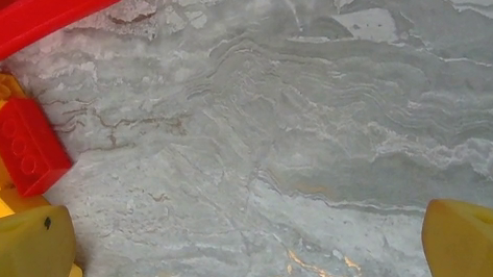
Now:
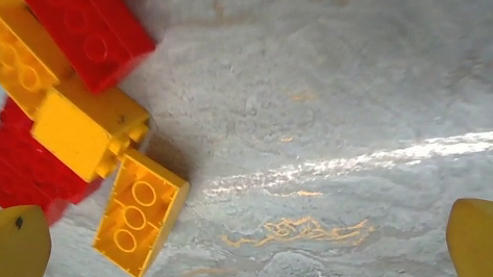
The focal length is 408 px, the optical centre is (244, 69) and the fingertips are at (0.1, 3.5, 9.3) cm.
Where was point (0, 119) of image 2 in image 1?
out of view
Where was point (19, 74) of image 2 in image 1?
out of view
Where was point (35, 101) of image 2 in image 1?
out of view
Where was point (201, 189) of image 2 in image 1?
out of view
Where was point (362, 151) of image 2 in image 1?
[198, 237]
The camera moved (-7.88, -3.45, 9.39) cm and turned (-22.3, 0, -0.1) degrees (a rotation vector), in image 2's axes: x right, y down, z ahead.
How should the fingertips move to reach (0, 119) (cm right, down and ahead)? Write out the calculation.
Same point in image 1: out of view, so can't triangulate
Depth by eye ≈ 21.8 cm
Right of the camera ≈ -13.2 cm
Down from the camera ≈ 2.7 cm
Offset = (right, down, depth) − fingertips = (-13.2, 2.7, 21.8) − (0.1, 3.5, 9.3) = (-13.3, -0.8, 12.5) cm
Between the fingers? no
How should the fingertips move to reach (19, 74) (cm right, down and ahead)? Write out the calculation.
Same point in image 1: out of view, so can't triangulate
Depth by eye ≈ 20.6 cm
Right of the camera = (x − centre x) × depth / focal length = (19 − 244) × 20.6 / 408 = -11.4 cm
Down from the camera = (y − centre y) × depth / focal length = (74 − 69) × 20.6 / 408 = 0.3 cm
Offset = (right, down, depth) − fingertips = (-11.4, 0.3, 20.6) − (0.1, 3.5, 9.3) = (-11.5, -3.2, 11.3) cm
Between the fingers? no
